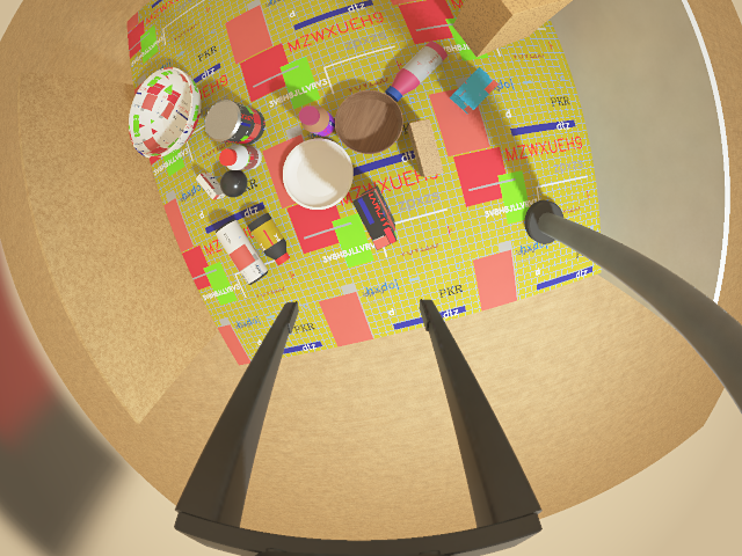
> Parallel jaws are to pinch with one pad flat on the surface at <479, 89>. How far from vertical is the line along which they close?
0 degrees
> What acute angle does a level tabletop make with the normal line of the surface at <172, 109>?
89 degrees
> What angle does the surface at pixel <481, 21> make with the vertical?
0 degrees
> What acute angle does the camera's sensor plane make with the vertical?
68 degrees
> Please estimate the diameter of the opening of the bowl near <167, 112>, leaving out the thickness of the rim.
186 millimetres
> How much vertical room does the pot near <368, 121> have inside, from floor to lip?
42 millimetres
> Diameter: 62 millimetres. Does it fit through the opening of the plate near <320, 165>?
Yes
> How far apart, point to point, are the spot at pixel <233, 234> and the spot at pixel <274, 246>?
91 millimetres
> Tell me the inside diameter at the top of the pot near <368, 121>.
112 millimetres
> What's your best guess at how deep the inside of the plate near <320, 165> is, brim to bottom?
15 millimetres
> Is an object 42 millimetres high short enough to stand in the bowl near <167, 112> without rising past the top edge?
Yes
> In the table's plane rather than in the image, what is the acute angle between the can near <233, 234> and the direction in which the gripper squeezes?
61 degrees
